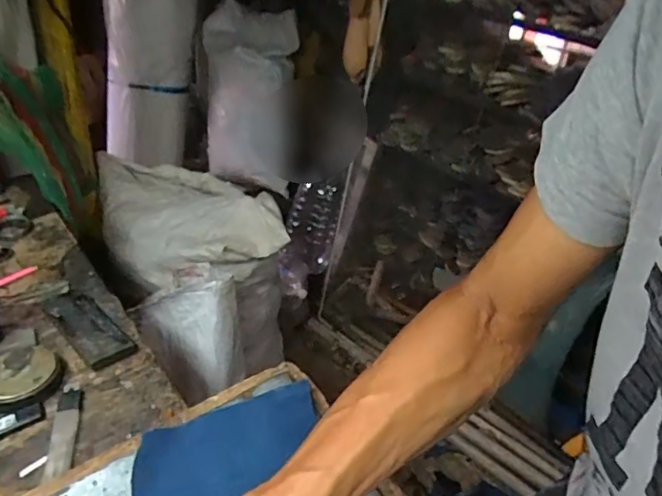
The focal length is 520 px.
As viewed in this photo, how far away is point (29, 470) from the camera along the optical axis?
0.486 meters

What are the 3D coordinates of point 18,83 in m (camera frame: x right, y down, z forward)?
(-0.549, -0.289, 0.921)

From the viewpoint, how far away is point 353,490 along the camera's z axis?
1.096ft

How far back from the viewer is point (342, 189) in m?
1.792

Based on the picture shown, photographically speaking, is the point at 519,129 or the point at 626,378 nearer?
the point at 626,378

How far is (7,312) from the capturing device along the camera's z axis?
701 mm

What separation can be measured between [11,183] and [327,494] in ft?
3.046

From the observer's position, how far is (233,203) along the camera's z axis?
48.27 inches

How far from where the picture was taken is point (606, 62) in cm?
26.9

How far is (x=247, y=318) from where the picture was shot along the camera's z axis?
1.278m

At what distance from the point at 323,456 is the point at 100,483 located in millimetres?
238

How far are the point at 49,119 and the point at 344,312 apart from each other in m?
1.207

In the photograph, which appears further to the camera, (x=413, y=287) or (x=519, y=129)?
(x=413, y=287)

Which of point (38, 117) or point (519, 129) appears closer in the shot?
point (38, 117)

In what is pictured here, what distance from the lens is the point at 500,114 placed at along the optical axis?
1.545 m

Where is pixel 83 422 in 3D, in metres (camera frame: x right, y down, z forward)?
(-0.252, 0.179, 0.533)

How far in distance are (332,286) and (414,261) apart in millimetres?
331

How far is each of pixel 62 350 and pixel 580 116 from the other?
0.598 meters

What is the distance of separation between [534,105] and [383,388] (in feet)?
4.099

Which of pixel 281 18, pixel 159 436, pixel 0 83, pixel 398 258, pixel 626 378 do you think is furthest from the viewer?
pixel 281 18

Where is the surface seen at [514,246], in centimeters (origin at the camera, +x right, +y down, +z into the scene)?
(11.9, -0.1, 33.4)

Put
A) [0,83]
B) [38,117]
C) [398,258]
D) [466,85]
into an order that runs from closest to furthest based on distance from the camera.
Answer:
[0,83] → [38,117] → [466,85] → [398,258]

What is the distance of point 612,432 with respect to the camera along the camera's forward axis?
346 millimetres
